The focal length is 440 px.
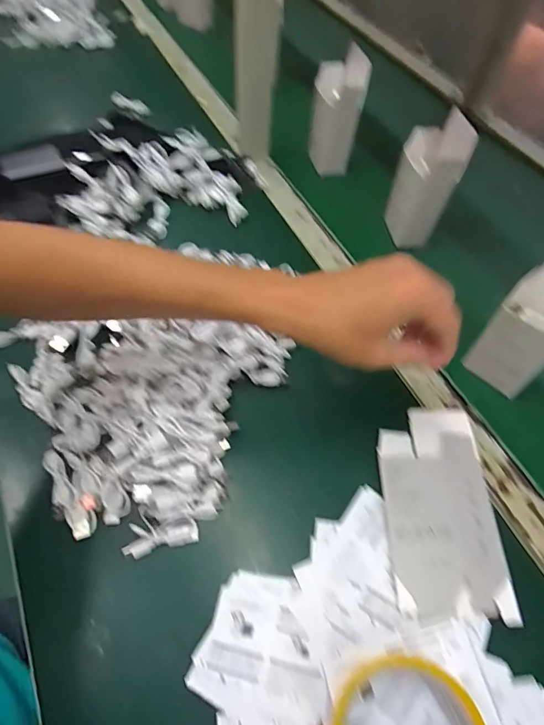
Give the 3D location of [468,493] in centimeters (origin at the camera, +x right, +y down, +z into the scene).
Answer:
(18.0, 12.1, 40.4)

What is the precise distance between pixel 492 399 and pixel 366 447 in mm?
337

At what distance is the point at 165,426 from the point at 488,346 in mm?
330

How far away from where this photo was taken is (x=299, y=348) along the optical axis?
0.481 m

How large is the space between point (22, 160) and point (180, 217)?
208 mm

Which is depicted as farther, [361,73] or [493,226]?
[493,226]

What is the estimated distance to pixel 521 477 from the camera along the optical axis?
1.382 ft

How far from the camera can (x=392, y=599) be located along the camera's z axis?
1.161ft

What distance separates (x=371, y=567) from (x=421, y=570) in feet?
0.134

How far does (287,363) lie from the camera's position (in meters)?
0.473

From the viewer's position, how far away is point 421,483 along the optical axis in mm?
407

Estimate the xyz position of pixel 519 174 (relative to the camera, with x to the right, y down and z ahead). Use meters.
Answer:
(0.439, -0.334, 0.782)

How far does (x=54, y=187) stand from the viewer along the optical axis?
21.99 inches

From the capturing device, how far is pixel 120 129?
662mm

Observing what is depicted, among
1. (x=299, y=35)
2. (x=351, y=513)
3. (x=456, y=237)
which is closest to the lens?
(x=351, y=513)

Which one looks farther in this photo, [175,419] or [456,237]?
[456,237]

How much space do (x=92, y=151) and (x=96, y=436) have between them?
0.382m

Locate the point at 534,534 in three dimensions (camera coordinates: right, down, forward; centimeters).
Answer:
(23.4, 15.3, 39.3)

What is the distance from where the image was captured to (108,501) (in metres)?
0.385

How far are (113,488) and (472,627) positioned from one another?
0.317 metres

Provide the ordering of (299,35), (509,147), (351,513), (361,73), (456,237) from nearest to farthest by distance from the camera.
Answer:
1. (351,513)
2. (361,73)
3. (509,147)
4. (456,237)
5. (299,35)

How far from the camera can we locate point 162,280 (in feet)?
0.985

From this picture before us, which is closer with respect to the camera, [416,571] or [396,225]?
[416,571]
